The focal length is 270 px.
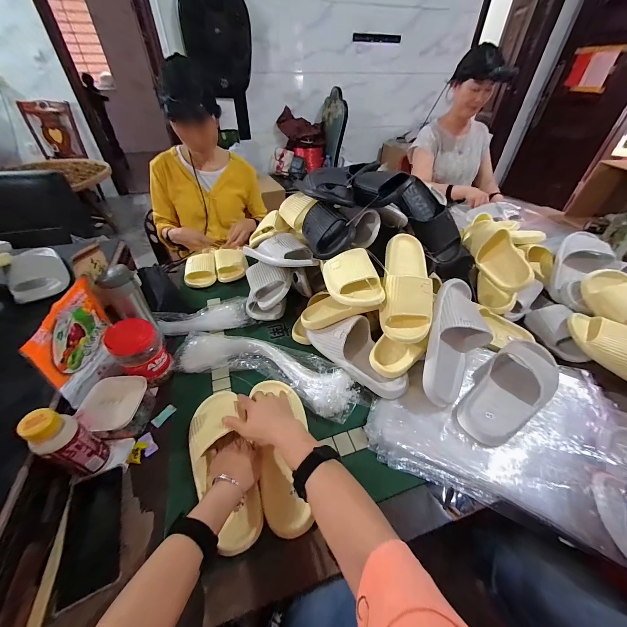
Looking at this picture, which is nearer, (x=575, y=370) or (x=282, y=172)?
(x=575, y=370)

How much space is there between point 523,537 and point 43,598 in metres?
0.719

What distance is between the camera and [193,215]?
3.411ft

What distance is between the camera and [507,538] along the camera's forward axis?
1.519 ft

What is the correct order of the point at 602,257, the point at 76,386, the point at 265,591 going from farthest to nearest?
the point at 602,257
the point at 76,386
the point at 265,591

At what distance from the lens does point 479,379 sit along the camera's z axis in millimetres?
560

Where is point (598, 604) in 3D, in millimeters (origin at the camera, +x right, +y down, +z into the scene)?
(414, 423, 395)

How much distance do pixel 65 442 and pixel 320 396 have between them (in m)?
0.405

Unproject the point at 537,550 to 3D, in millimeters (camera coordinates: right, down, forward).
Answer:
(362, 384, 440)

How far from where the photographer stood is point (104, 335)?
53.6cm

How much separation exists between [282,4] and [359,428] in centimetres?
275.2

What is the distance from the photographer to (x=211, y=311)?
0.747 m

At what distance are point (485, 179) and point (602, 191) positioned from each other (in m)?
0.466

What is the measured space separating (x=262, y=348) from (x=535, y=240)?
2.749 ft

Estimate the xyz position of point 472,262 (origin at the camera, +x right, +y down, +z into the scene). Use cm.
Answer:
(43.6, -14.1, 74.8)

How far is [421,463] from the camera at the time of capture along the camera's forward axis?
1.538 feet

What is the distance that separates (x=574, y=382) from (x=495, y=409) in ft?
0.785

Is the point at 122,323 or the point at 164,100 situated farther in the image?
the point at 164,100

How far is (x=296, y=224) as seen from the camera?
2.357ft

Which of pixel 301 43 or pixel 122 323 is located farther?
pixel 301 43

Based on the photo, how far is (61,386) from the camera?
465 millimetres

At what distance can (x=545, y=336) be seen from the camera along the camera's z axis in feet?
2.207

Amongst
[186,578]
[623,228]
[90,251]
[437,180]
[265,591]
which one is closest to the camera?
[186,578]
